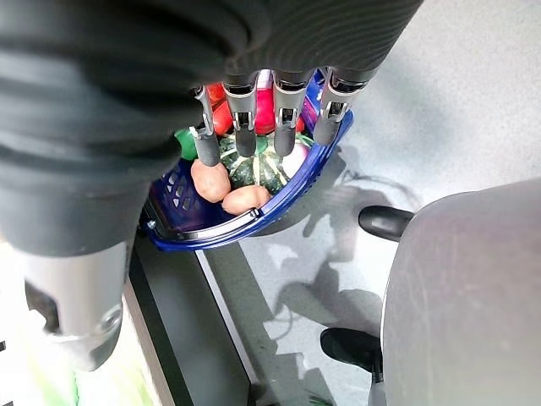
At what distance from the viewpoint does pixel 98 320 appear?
0.068 m

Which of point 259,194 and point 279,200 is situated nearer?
point 279,200

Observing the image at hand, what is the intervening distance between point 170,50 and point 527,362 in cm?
16.6

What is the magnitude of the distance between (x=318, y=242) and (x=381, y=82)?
0.384 metres

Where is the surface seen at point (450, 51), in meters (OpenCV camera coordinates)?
(0.399, -0.339, 0.551)

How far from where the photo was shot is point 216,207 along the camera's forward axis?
543 mm

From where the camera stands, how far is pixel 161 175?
63 mm

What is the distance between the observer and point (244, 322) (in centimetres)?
73.3

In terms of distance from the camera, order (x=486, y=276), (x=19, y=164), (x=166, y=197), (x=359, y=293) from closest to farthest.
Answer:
(x=19, y=164), (x=486, y=276), (x=166, y=197), (x=359, y=293)

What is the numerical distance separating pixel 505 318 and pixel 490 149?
0.575 meters

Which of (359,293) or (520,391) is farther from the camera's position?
(359,293)

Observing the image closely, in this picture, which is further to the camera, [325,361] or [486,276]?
[325,361]

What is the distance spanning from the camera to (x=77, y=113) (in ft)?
0.138

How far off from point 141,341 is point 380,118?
2.007 feet

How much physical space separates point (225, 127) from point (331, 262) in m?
0.398

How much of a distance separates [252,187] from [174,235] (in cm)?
17.3

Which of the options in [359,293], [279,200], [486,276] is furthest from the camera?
[359,293]

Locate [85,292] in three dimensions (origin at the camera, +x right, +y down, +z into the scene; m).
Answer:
(-0.040, 0.018, 0.062)

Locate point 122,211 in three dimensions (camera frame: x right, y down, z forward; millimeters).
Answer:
(-30, -1, 59)

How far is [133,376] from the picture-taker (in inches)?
11.88

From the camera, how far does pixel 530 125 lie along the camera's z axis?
0.516 meters

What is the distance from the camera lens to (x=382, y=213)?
576mm

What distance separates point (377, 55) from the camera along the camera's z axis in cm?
8.9
